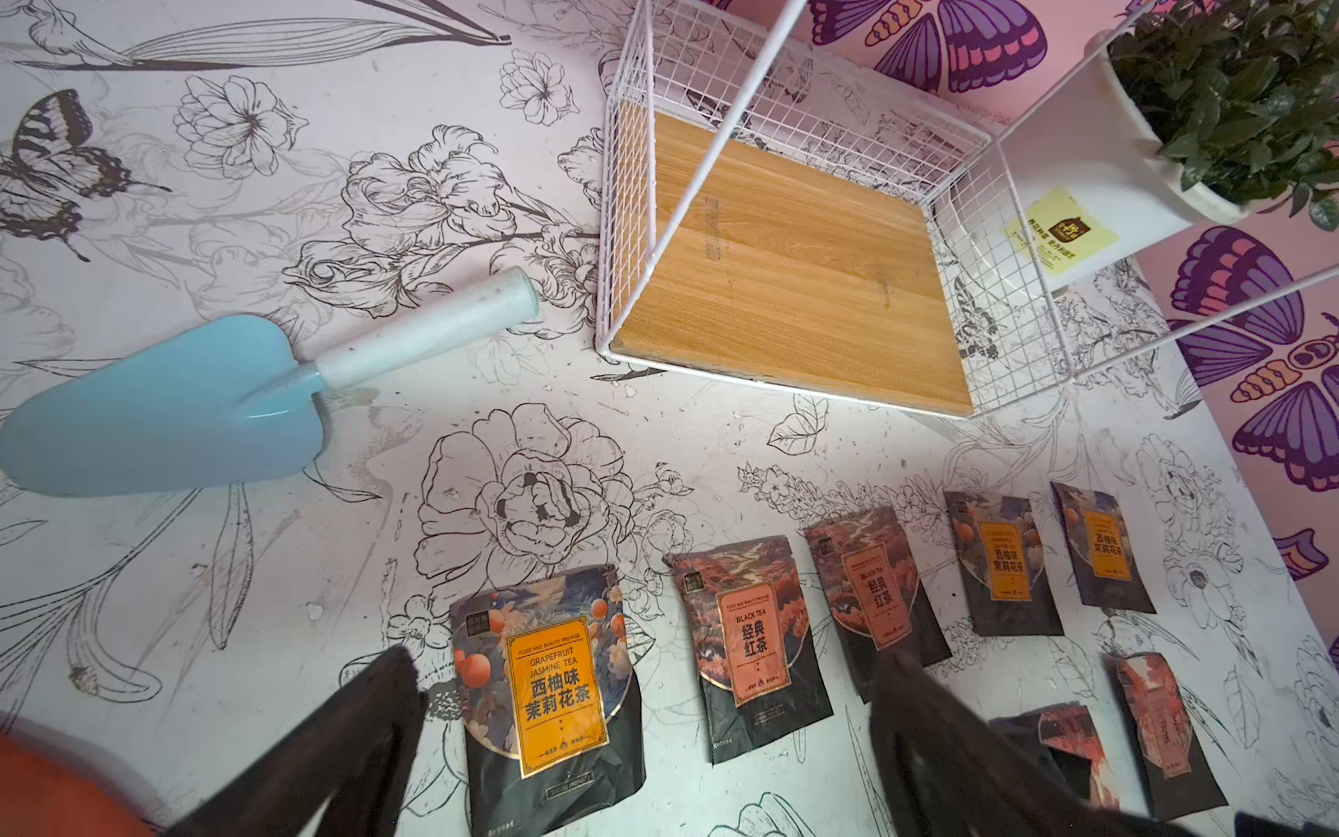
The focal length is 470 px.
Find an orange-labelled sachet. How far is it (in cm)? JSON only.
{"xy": [556, 695], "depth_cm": 20.2}
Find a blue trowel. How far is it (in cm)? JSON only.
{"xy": [168, 404], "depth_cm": 18.8}
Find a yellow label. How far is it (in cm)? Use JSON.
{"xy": [1061, 229], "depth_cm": 36.3}
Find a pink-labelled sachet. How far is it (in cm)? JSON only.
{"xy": [752, 644], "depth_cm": 24.3}
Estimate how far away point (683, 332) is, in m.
0.279
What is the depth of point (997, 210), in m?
0.390
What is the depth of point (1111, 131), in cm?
32.1
